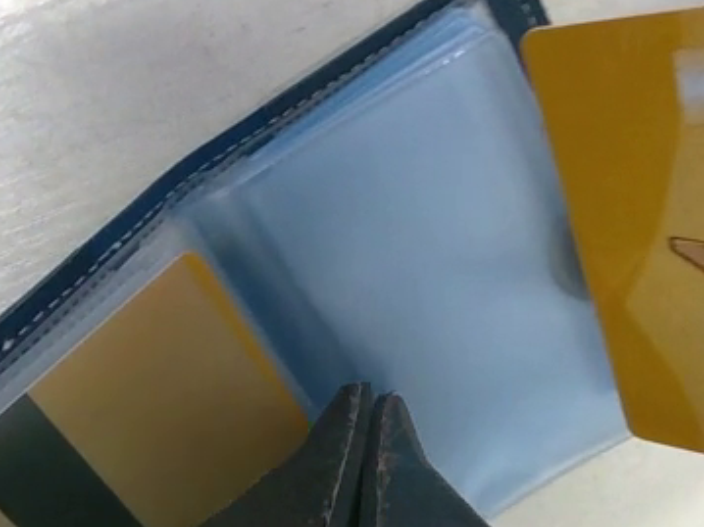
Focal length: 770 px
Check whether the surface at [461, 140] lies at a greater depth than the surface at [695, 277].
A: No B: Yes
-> B
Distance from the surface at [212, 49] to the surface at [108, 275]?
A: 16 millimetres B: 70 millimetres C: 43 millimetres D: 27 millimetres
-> C
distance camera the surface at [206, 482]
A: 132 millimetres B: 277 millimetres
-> A
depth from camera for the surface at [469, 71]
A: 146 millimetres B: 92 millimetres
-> A
